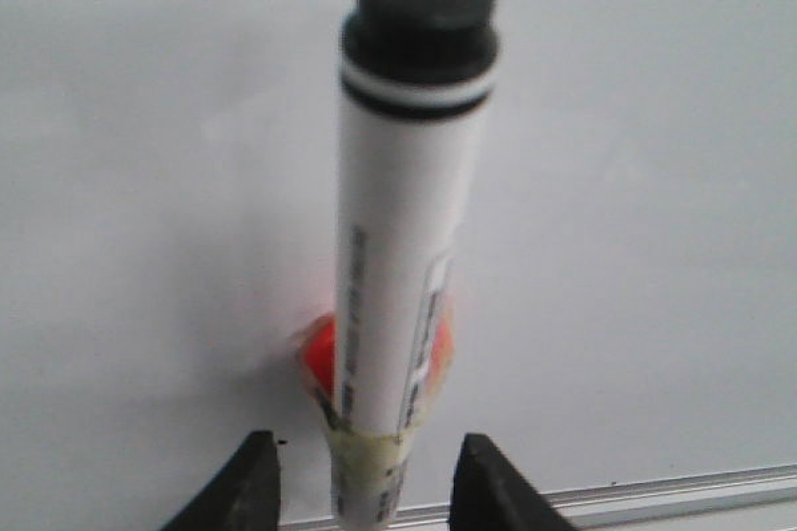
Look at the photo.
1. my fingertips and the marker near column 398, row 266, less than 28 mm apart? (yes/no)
No
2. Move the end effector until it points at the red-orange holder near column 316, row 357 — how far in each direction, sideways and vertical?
Left: 10 mm / up: 18 mm
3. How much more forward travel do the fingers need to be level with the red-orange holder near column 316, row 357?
Approximately 12 mm
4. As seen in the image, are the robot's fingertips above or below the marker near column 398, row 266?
Below
